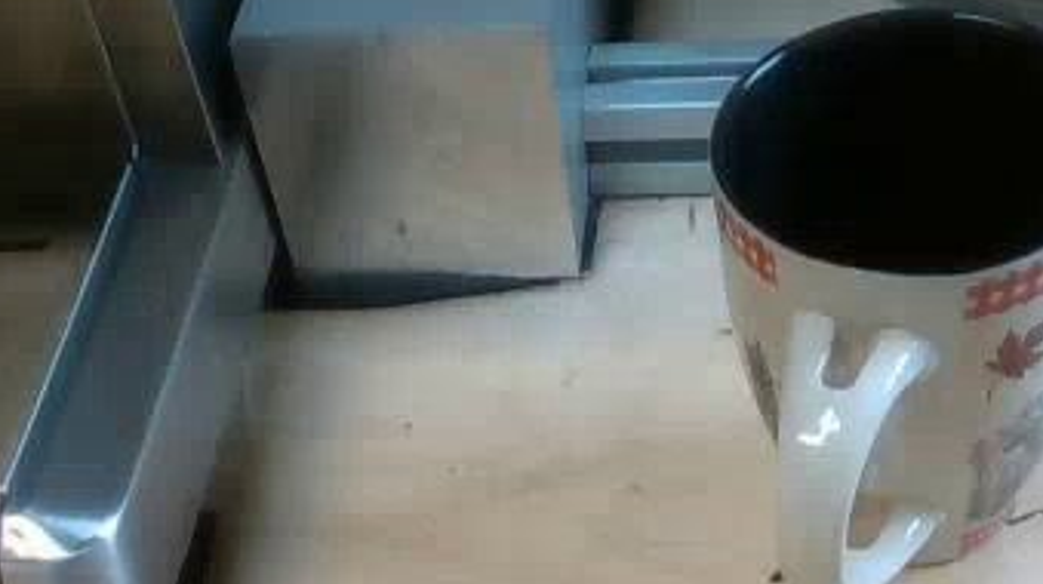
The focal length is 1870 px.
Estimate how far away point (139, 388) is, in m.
0.415
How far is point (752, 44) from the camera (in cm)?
51.1
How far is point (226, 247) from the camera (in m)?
0.456
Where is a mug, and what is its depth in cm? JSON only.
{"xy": [930, 299], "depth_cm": 34.2}
